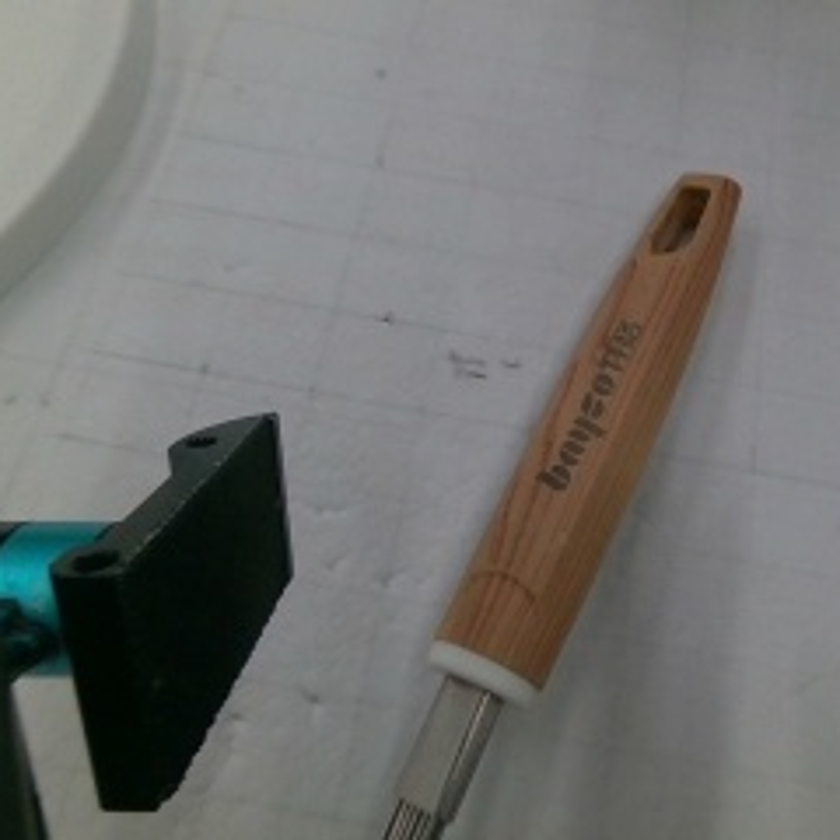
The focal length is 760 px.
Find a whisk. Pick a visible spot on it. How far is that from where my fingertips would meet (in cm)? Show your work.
Where the fingertips would meet: at (565, 470), depth ≈ 11.4 cm
Whisk: at (600, 435), depth ≈ 13.8 cm
Ahead = object depth - fingertip depth = 13.8 - 11.4 = 2.4 cm
Right of the fingertips ≈ 0.8 cm
Down from the fingertips ≈ -0.5 cm
Straight-line distance = √(ahead² + right² + down²) = √(2.4² + 0.8² + (-0.5)²) = 2.6 cm
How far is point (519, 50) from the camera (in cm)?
19.6
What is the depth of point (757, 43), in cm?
20.1
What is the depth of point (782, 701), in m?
0.145
